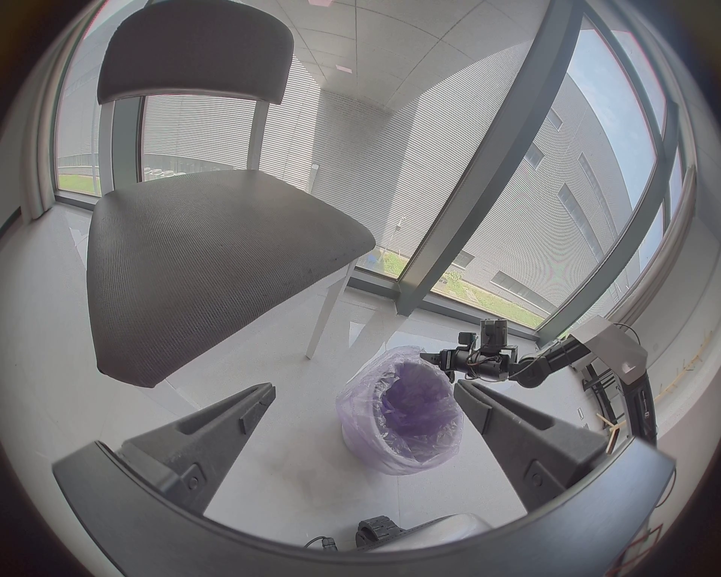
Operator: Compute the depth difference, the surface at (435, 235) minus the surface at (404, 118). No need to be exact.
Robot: 219 mm
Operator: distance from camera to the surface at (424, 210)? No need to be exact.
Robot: 714 mm
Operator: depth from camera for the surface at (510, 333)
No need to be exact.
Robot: 1144 mm
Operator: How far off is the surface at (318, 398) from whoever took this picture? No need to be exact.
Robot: 500 mm
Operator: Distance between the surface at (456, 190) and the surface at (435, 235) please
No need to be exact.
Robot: 194 mm
